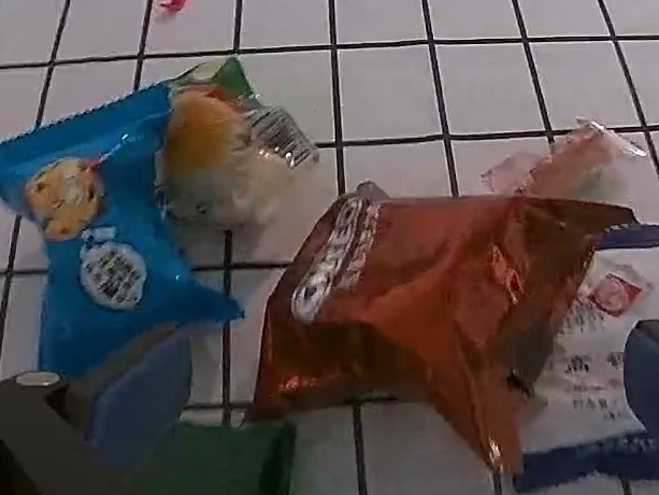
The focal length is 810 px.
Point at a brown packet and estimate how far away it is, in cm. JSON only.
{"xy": [444, 299], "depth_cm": 18.0}
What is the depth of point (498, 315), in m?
0.185
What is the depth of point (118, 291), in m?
0.214
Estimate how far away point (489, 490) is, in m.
0.213
